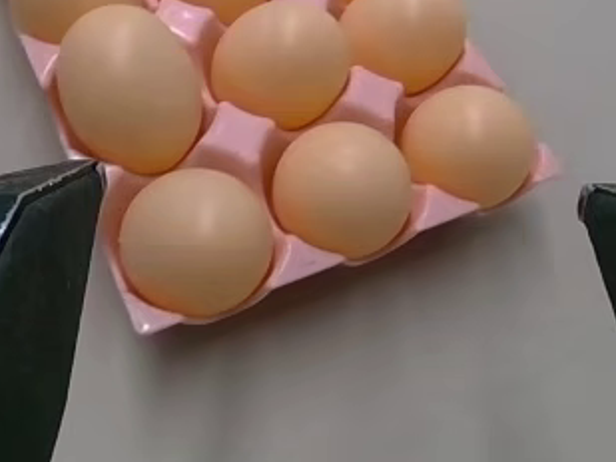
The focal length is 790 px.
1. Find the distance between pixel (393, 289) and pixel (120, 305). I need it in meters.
~0.080 m
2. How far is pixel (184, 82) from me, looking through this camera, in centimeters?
~21.7 cm
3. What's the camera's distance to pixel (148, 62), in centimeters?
~21.3 cm
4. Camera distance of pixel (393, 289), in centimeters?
~23.9 cm
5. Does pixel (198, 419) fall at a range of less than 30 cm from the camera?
yes
